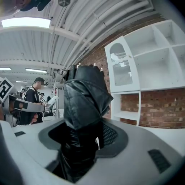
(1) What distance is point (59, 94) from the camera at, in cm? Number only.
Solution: 193.3
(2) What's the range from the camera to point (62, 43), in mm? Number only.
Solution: 1208
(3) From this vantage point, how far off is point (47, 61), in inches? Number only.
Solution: 70.3
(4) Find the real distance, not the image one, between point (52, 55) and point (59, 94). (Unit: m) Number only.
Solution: 1.663
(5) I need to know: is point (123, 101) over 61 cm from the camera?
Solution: yes
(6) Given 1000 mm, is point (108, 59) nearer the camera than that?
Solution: yes
